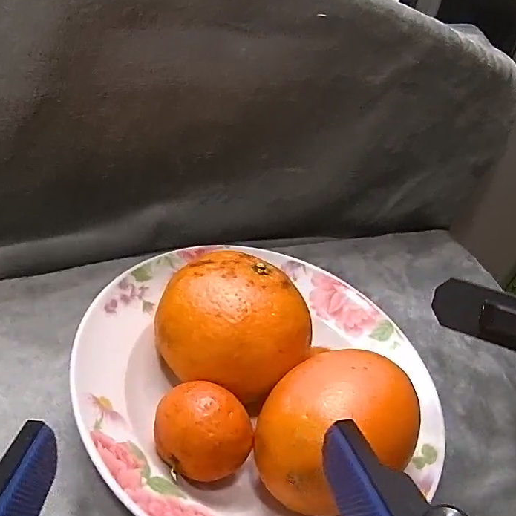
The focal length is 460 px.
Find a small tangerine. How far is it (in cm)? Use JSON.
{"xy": [203, 430], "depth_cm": 16.4}
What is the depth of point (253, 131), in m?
0.262
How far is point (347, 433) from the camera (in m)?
0.110
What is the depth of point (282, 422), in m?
0.159
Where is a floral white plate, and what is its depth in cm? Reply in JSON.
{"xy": [98, 363], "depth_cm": 19.2}
